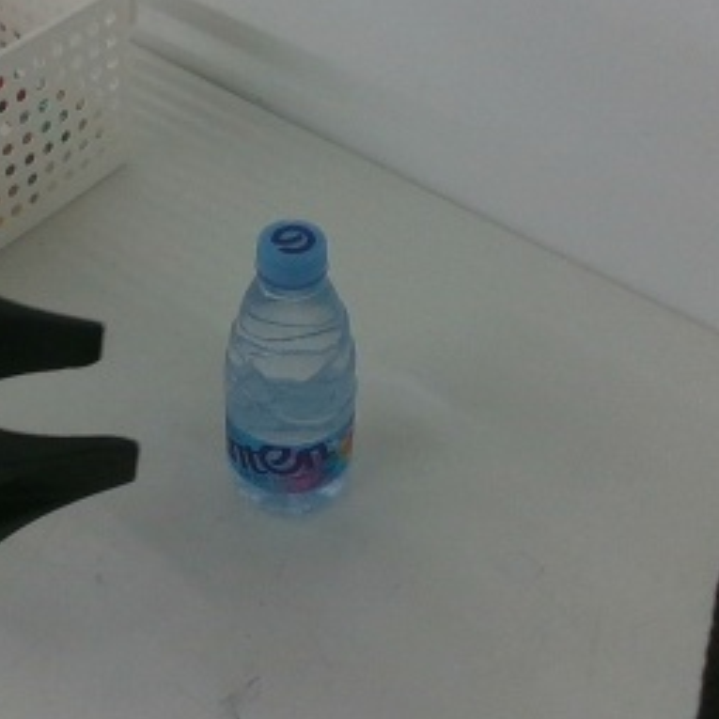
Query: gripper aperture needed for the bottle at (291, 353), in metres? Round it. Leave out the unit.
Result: 0.06
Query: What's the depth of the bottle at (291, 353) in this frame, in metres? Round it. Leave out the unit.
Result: 0.56
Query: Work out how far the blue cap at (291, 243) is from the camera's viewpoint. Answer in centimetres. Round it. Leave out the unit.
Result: 55
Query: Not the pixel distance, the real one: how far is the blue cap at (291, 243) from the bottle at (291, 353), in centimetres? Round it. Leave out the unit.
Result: 5
